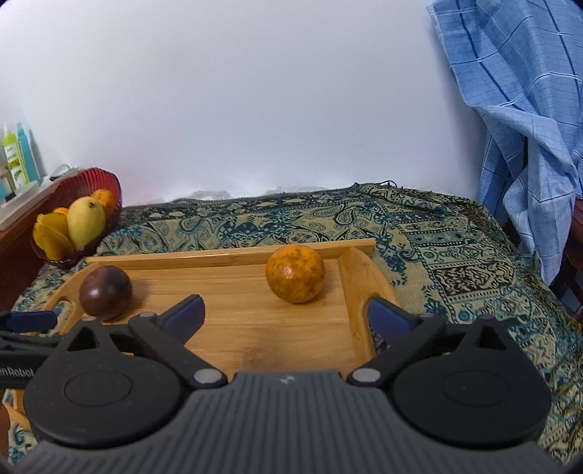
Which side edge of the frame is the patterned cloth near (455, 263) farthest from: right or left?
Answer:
left
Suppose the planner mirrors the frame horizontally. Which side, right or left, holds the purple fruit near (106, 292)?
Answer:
right
